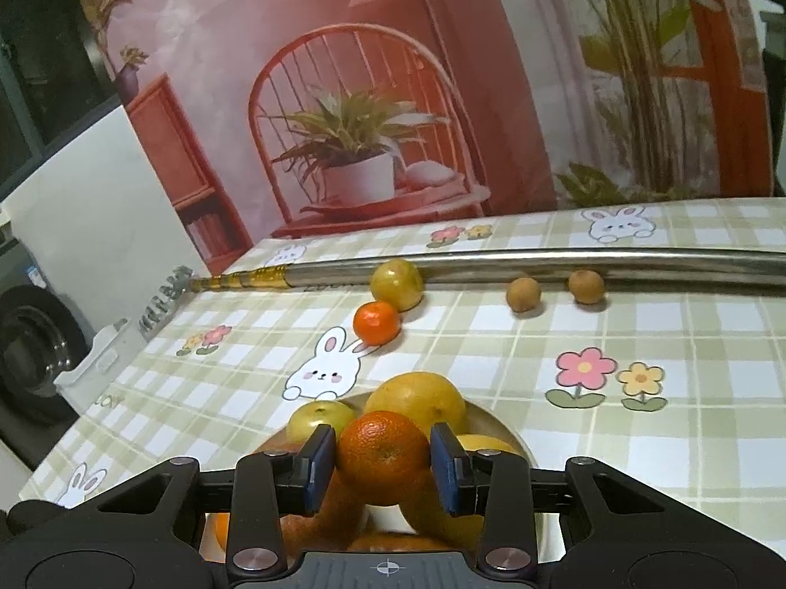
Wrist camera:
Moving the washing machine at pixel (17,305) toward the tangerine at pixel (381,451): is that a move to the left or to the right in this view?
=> right
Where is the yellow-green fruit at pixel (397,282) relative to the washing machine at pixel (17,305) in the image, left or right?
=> right
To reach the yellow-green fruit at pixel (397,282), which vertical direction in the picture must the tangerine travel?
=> up
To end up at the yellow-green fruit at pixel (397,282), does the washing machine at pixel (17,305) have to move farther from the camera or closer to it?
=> closer
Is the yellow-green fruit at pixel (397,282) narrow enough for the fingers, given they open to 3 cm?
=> no
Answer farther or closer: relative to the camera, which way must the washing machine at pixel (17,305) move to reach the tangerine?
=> closer
